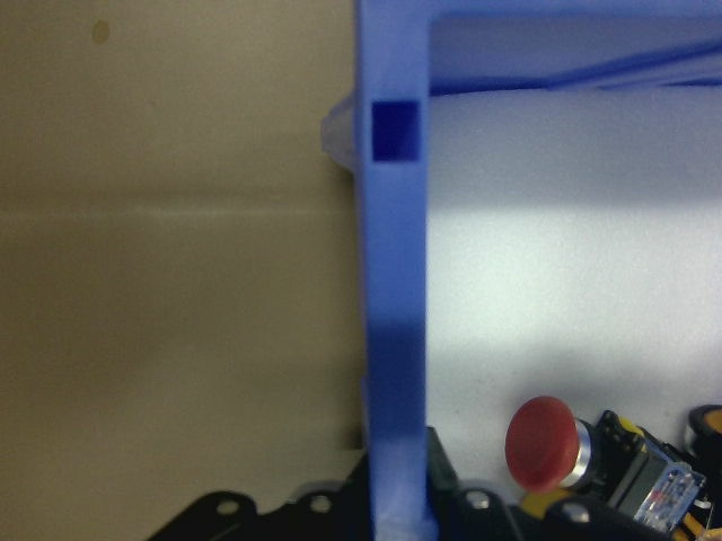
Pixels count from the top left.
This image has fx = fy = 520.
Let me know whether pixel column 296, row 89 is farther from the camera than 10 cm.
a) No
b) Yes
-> b) Yes
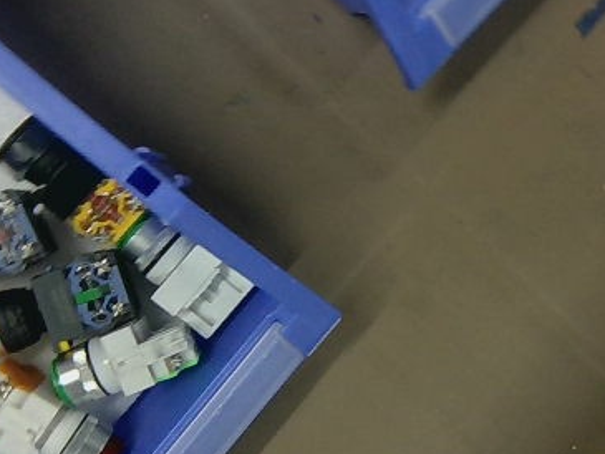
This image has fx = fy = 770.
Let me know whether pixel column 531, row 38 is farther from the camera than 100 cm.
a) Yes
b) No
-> b) No
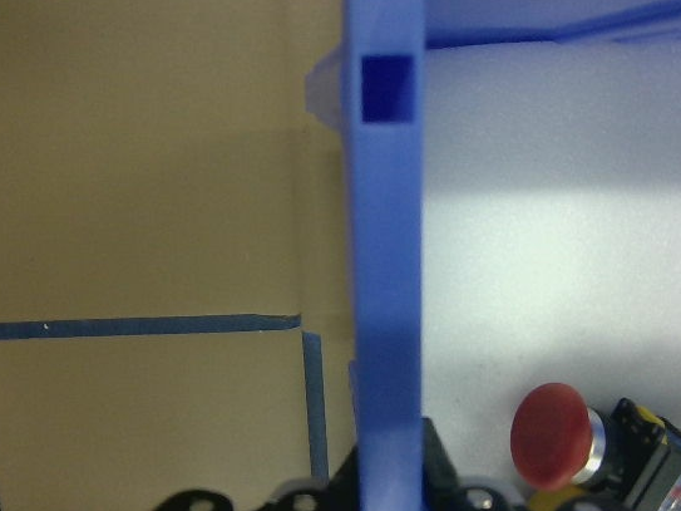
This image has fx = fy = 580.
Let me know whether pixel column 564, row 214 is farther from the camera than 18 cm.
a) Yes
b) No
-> a) Yes
